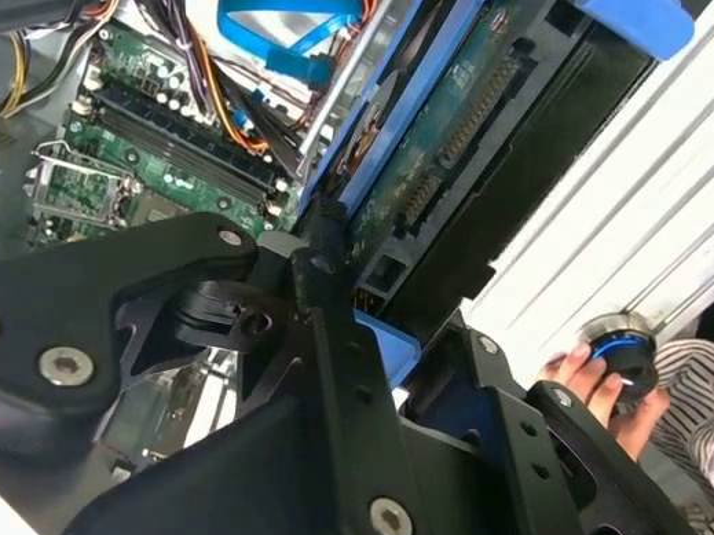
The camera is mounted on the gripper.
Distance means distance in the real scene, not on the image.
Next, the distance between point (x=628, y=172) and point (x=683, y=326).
17.2 cm
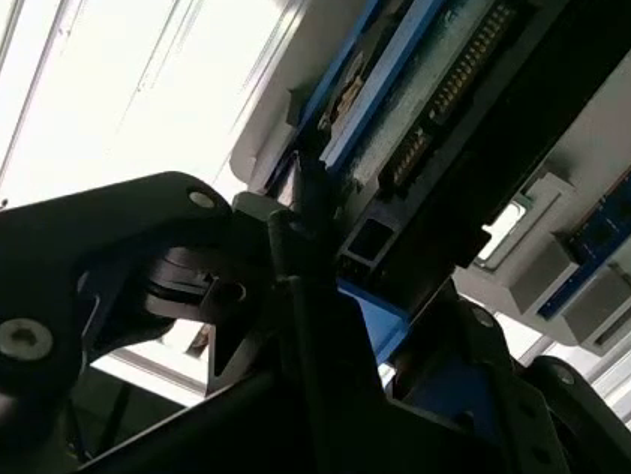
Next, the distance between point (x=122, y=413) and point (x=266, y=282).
143.3 cm
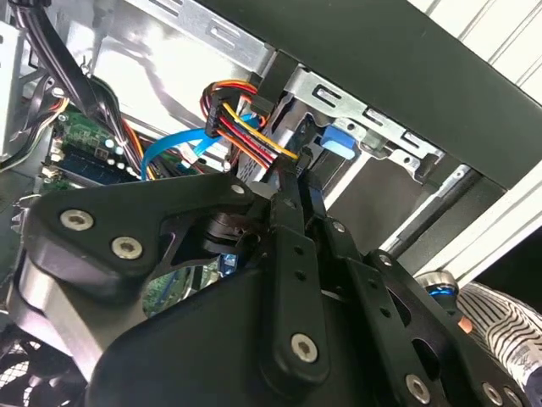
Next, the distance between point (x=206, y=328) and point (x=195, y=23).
10.5 cm
